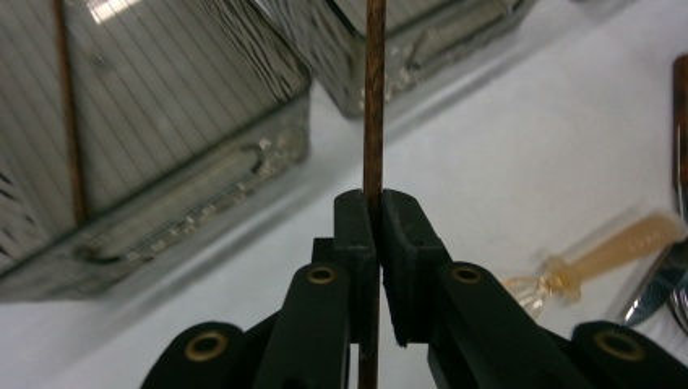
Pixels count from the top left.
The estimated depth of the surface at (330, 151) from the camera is 9 inches.
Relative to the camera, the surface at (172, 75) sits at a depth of 9 inches.
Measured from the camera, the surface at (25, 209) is 8 inches away.
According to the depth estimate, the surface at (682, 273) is 8 inches from the camera.
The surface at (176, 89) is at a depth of 9 inches.
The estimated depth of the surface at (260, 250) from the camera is 8 inches.
